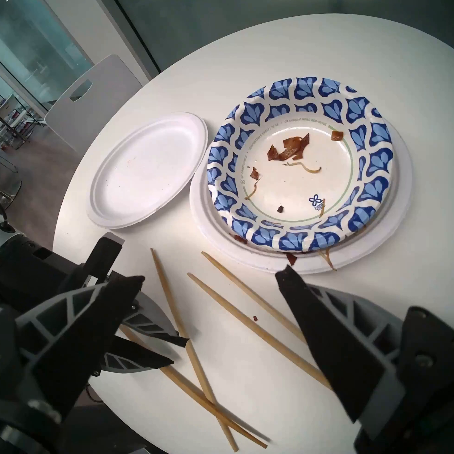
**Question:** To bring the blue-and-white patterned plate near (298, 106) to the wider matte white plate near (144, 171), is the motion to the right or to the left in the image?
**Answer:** left

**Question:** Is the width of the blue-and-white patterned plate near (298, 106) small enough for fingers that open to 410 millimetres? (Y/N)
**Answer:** Y

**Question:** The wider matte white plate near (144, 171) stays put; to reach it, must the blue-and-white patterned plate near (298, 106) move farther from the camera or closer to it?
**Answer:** farther

